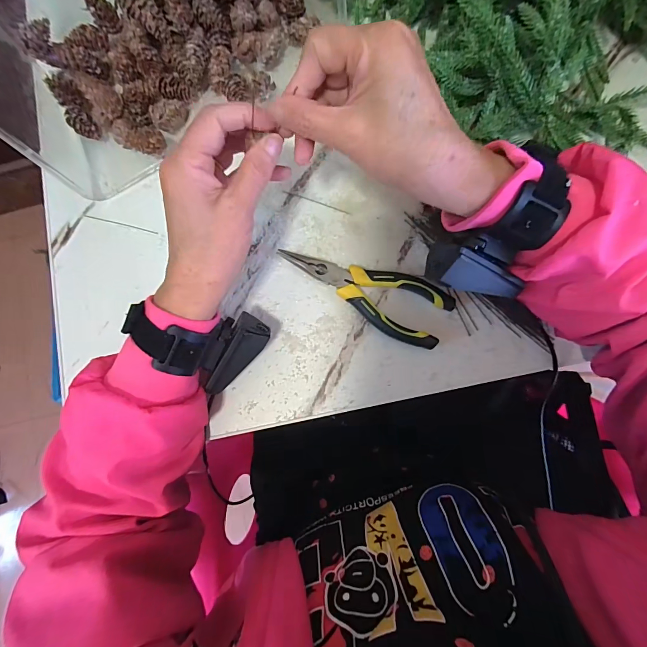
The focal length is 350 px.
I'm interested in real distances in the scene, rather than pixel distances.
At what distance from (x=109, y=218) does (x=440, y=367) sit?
0.366 m

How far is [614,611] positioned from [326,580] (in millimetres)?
162

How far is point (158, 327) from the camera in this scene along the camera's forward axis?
232 mm

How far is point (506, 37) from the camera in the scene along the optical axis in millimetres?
247

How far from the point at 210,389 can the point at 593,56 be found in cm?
44.8

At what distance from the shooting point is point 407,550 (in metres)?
0.251

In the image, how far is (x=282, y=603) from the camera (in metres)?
0.218

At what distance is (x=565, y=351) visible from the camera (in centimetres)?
29.6

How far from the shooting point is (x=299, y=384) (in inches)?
12.27

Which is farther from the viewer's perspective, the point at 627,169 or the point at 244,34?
the point at 244,34

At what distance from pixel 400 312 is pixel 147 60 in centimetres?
34.7

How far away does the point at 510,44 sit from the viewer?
248 millimetres

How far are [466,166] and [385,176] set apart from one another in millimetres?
46

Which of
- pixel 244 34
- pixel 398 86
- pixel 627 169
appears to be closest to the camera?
pixel 398 86

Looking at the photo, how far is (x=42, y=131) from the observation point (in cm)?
36.8

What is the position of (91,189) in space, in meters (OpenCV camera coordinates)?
(-0.233, -0.135, 0.350)

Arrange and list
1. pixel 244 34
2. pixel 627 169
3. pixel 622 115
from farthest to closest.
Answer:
pixel 244 34
pixel 622 115
pixel 627 169

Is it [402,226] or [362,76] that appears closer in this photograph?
[362,76]

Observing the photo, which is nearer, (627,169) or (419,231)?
(627,169)

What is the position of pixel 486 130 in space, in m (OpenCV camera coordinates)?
(0.131, -0.156, 0.280)

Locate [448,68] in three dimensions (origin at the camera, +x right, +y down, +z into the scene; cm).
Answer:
(9.9, -20.2, 27.5)

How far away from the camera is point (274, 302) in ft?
1.066

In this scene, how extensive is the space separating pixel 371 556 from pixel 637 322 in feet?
0.790
